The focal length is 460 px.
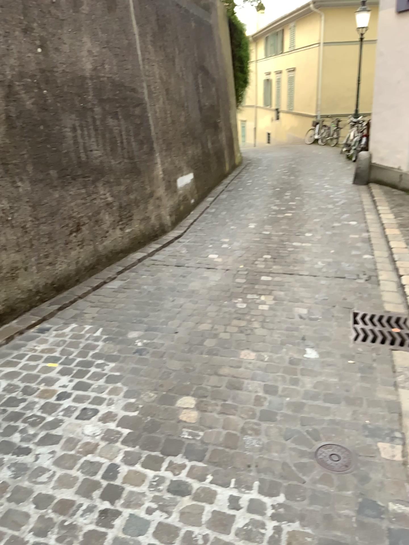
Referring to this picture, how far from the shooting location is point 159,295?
12.0 ft

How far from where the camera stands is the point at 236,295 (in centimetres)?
360

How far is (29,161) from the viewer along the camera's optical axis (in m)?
3.30

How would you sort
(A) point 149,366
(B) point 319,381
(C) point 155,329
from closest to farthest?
(B) point 319,381 → (A) point 149,366 → (C) point 155,329

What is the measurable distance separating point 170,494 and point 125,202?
127 inches

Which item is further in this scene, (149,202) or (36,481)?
(149,202)

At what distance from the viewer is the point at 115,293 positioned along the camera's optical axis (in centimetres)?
370

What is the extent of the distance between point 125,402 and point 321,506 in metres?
1.06

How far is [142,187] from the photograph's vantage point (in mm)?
4836

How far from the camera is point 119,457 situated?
77.4 inches

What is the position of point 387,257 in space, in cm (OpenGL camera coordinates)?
(176, 13, -441)

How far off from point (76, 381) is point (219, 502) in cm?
112

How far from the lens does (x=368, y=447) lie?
79.2 inches

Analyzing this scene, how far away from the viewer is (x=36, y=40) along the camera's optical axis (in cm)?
334

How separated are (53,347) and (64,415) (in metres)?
0.73

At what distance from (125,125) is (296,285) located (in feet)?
7.54

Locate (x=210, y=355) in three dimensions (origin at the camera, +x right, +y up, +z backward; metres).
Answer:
(0.03, -0.51, -2.76)

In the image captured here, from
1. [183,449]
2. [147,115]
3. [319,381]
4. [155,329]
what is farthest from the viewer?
[147,115]

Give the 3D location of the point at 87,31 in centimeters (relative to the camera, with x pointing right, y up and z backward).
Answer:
(-101, 204, -390)

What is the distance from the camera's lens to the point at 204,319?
3227mm

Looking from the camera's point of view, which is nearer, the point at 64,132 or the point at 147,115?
the point at 64,132

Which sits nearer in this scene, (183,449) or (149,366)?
(183,449)

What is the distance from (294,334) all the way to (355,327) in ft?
1.43
